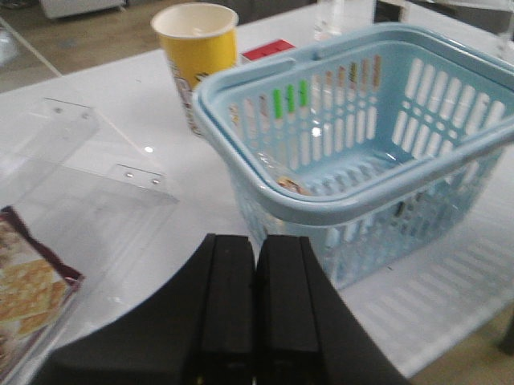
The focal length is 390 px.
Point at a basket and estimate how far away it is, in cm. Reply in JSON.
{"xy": [359, 140], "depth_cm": 57.9}
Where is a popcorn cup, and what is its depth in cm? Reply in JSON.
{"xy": [210, 50], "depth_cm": 54.2}
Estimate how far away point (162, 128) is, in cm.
68.2
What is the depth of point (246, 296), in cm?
8.7
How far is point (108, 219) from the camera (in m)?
0.534
